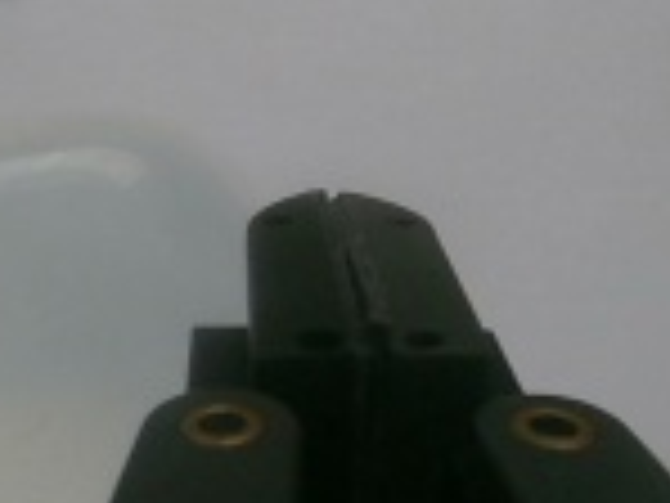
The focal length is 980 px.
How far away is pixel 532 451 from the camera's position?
7.6cm

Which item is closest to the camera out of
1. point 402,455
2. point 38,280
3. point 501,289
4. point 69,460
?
point 402,455

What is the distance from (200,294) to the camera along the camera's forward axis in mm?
240

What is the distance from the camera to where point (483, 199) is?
27.6 centimetres

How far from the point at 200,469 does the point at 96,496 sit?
0.140 m

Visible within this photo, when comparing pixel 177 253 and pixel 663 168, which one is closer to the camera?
pixel 177 253

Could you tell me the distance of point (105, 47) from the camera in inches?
11.46

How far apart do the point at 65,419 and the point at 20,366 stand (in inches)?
0.70

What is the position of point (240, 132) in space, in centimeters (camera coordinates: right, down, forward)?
(-2.7, -3.3, 27.8)

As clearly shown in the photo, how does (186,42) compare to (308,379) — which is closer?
(308,379)

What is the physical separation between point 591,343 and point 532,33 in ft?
0.401

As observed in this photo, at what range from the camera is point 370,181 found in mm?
274

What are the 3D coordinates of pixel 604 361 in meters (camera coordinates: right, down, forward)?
(0.067, 0.028, 0.248)

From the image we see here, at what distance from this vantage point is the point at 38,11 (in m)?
0.297

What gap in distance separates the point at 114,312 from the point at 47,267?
0.071 feet

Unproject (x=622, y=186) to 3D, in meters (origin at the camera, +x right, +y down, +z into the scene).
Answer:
(0.082, -0.018, 0.289)

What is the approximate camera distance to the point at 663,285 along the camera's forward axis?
0.267 m

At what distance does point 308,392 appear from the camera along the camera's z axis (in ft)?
0.286

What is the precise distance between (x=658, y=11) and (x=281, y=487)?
317 millimetres

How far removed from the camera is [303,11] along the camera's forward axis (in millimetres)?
317

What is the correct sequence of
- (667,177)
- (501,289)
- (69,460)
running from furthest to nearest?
1. (667,177)
2. (501,289)
3. (69,460)

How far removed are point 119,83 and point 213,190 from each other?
0.161ft

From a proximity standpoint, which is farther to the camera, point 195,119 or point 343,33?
point 343,33
